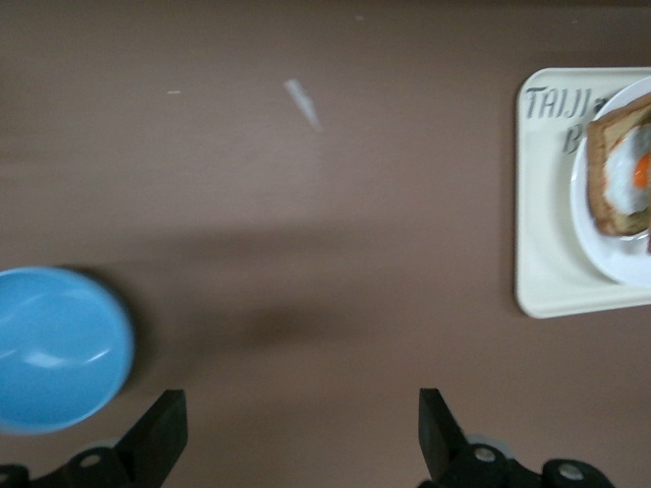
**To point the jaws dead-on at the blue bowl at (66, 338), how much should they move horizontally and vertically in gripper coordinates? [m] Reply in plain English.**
You'd move 0.224 m to the left and 0.034 m down.

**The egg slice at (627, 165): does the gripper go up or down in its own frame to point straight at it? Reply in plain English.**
In the tool frame, the vertical direction toward the egg slice at (627, 165) is up.

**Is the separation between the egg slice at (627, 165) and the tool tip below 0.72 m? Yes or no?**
Yes

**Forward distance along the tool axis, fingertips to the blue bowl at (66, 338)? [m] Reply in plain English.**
It's 0.182 m.

